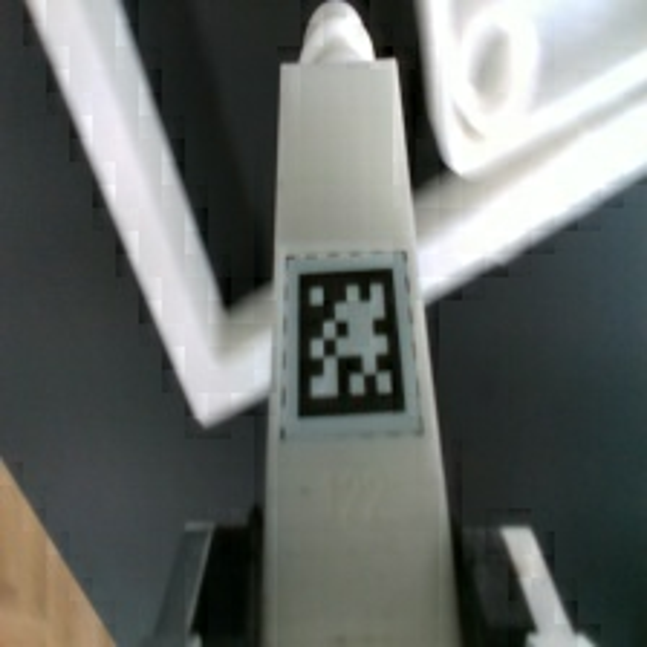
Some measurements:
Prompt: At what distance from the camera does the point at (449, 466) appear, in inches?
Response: Roughly 13.1 inches.

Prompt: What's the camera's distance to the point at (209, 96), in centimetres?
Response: Depth: 24.0 centimetres.

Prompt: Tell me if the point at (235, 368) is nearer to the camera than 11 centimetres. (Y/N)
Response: N

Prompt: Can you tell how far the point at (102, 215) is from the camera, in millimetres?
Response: Approximately 260 millimetres.

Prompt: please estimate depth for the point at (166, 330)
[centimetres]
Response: I'd say 25.0 centimetres.

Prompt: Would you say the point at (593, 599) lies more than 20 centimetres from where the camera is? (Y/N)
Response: Y

